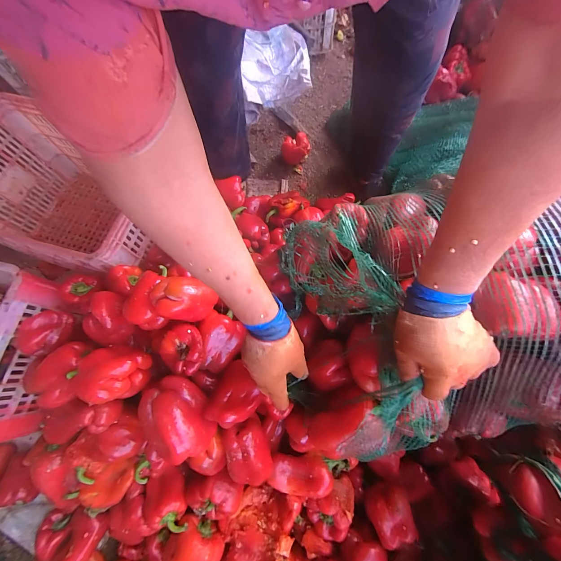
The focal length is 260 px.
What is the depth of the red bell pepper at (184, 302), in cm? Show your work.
Edges: (149, 294), (217, 303)
Real size ≈ 11.8 cm
Size in pixels = √((217 - 149)² + (303 - 294)²) = 69 px
Distance = focal length · real size / size in pixels = 260 · 11.8 / 69 = 44.5 cm
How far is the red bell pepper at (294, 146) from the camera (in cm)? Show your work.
Edges: (297, 132), (296, 166)
Real size ≈ 11.3 cm
Size in pixels = √((297 - 296)² + (166 - 132)²) = 34 px
Distance = focal length · real size / size in pixels = 260 · 11.3 / 34 = 86.4 cm
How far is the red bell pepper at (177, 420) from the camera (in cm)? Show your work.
Edges: (161, 378), (198, 455)
Real size ≈ 13.6 cm
Size in pixels = √((198 - 161)² + (455 - 378)²) = 85 px
Distance = focal length · real size / size in pixels = 260 · 13.6 / 85 = 41.6 cm
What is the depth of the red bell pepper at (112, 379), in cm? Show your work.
Edges: (74, 382), (152, 365)
Real size ≈ 14.1 cm
Size in pixels = √((152 - 74)² + (382 - 365)²) = 80 px
Distance = focal length · real size / size in pixels = 260 · 14.1 / 80 = 45.8 cm
